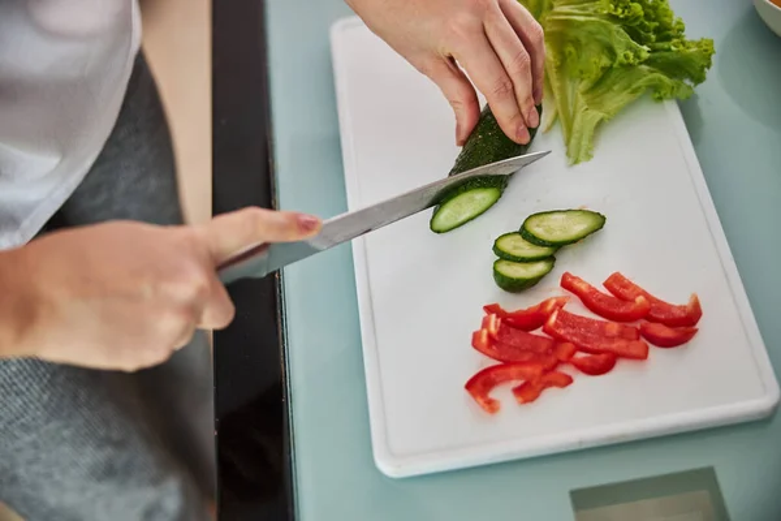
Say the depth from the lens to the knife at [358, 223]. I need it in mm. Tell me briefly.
819 mm, roughly.
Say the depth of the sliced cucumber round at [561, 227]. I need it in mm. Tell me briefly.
855 mm, roughly.
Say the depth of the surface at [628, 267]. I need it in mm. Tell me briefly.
846 mm, roughly.
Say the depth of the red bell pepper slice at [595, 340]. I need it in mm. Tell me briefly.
813 mm, roughly.
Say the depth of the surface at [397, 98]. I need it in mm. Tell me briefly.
959 mm, roughly.
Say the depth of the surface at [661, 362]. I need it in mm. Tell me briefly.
807 mm, roughly.
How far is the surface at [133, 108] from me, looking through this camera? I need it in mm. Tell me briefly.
Roughly 975 mm.
